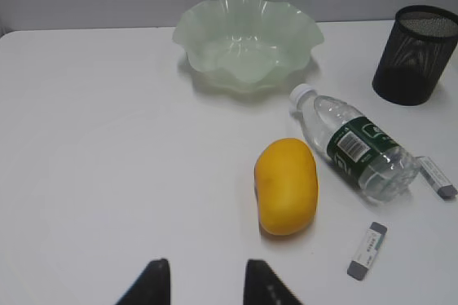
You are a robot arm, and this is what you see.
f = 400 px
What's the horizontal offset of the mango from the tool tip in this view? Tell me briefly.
Something like 83 mm right.
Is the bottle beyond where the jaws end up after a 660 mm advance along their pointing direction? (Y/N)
N
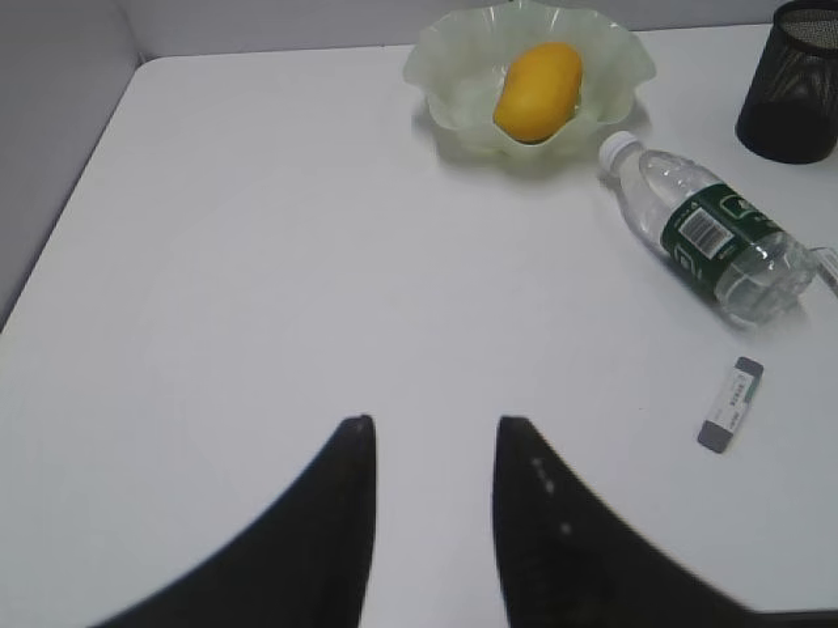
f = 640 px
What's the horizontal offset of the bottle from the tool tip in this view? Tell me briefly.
Something like 192 mm right.
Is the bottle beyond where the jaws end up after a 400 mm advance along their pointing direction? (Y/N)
N
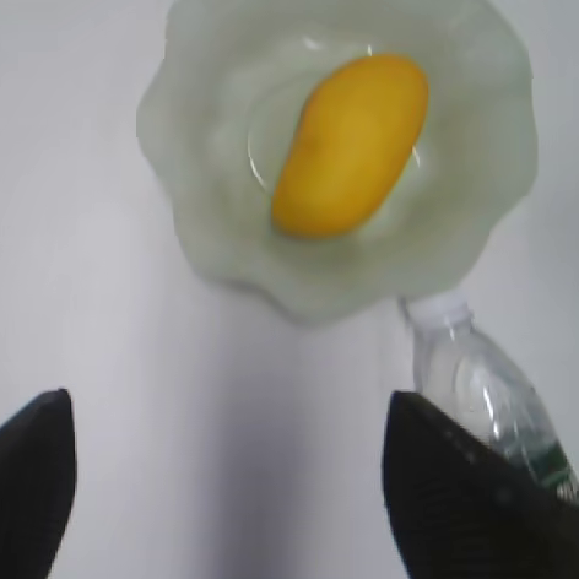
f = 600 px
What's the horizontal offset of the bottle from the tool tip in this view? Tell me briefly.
Something like 129 mm right.
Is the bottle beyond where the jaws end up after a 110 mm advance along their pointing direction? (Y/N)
Y
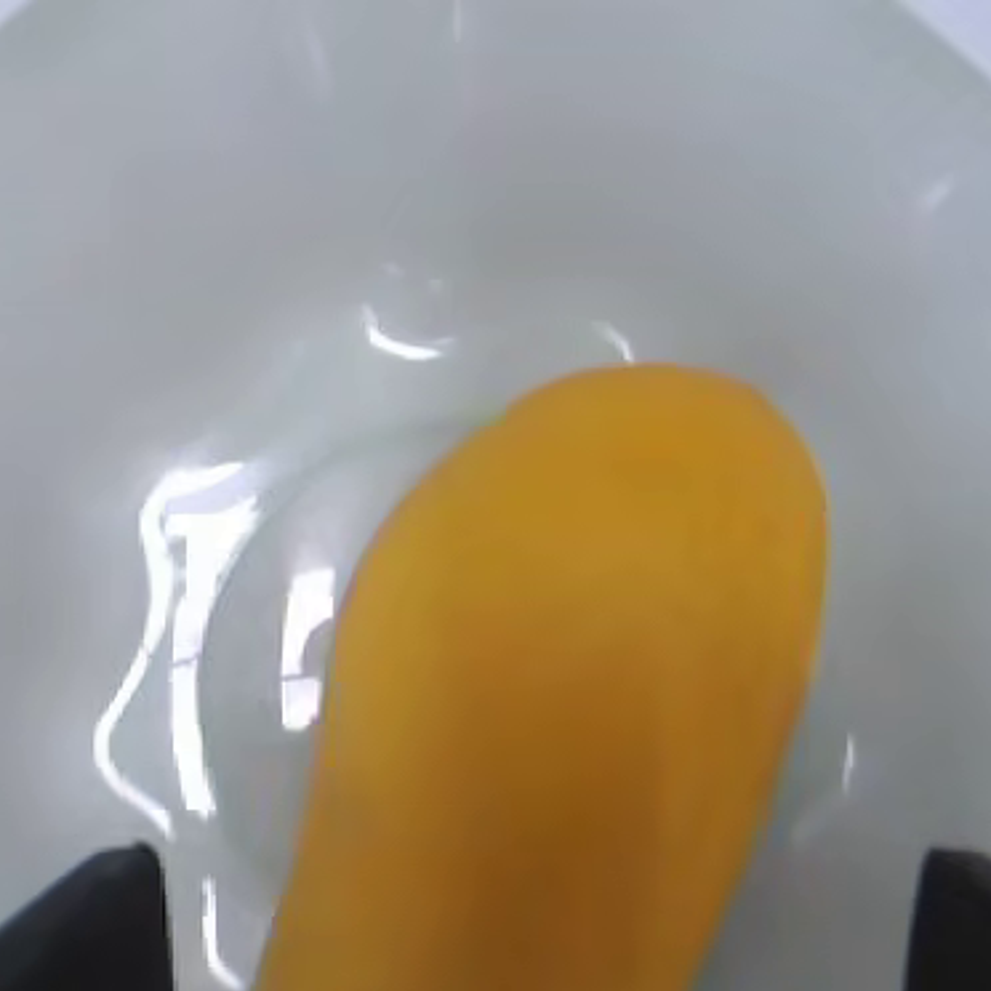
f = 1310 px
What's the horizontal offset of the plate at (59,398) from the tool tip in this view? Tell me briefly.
Something like 67 mm left.
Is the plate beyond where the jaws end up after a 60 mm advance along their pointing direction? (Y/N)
Y
